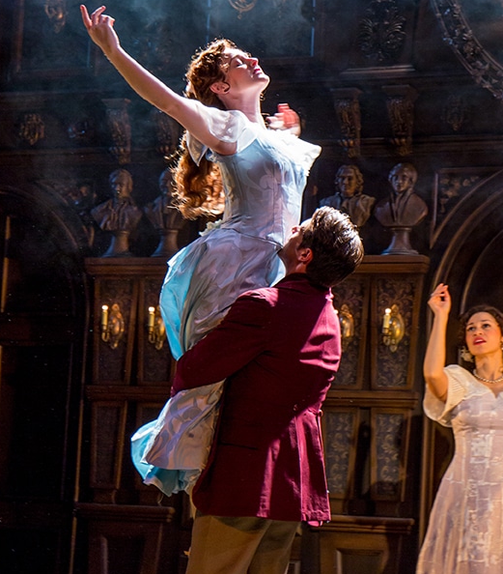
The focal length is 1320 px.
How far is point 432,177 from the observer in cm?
615

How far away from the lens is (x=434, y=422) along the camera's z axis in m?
6.00

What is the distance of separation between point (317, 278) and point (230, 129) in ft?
1.43

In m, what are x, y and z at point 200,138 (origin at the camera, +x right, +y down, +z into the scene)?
(-0.13, -0.37, 3.32)

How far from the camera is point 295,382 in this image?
10.7ft

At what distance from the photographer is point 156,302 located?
6.40 m

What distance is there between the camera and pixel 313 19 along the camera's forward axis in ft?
20.8

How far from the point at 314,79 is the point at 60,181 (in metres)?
1.44

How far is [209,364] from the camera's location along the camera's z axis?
320 cm

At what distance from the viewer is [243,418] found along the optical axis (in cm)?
327

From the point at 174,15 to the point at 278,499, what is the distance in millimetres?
3850

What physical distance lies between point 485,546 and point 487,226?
1.59 metres

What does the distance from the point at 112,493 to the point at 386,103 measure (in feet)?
7.48

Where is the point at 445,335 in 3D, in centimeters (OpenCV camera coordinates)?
(85, 21, 580)

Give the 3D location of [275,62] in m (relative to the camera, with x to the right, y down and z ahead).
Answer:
(0.12, -1.08, 6.35)

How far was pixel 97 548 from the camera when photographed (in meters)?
6.39

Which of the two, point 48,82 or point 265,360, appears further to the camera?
point 48,82

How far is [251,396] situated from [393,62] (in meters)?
3.27

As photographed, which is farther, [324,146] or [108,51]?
[324,146]

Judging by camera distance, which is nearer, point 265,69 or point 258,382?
point 258,382

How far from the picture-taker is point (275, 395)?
3.26 meters
